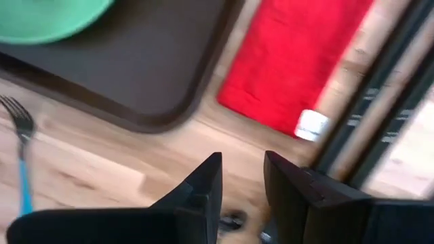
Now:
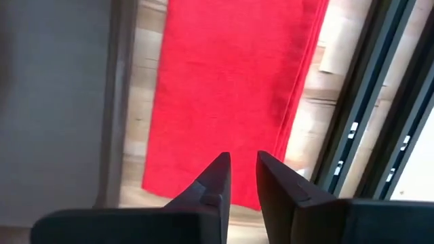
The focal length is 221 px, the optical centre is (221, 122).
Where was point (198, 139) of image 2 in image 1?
[264, 74]
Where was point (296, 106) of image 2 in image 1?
[336, 68]
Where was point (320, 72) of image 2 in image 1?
[356, 51]
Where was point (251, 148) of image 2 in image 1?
[297, 91]
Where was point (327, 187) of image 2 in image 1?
[342, 134]
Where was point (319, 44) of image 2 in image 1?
[361, 29]
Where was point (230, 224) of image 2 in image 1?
[265, 148]
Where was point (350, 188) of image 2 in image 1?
[360, 141]
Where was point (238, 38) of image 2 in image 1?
[310, 11]
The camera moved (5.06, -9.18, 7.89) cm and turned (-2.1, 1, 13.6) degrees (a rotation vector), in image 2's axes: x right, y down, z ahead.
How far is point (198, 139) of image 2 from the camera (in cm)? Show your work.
Same point in image 1: (264, 74)
Lens distortion: small
With the camera's turn undone = (264, 74) rotated by (2.1, -1, -13.6) degrees = (247, 57)
Parallax in y = 57 - 139 = -82 px
Pixels from centre = 57 - 122 = -65 px
Depth = (focal length · move down - pixels from centre · move ahead) / parallax = (221 · (-9.18) - (-65) · 7.89) / (-82) = (-2028.78 - (-512.85)) / (-82) = -1515.93 / (-82) = 18.5 cm
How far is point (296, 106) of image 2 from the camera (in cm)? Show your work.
Same point in image 1: (336, 68)
Lens distortion: small
With the camera's turn undone = (336, 68) rotated by (2.1, -1, -13.6) degrees = (316, 35)
Parallax in y = 35 - 106 = -71 px
Pixels from centre = 35 - 122 = -87 px
Depth = (focal length · move down - pixels from centre · move ahead) / parallax = (221 · (-9.18) - (-87) · 7.89) / (-71) = (-2028.78 - (-686.43)) / (-71) = -1342.35 / (-71) = 18.9 cm
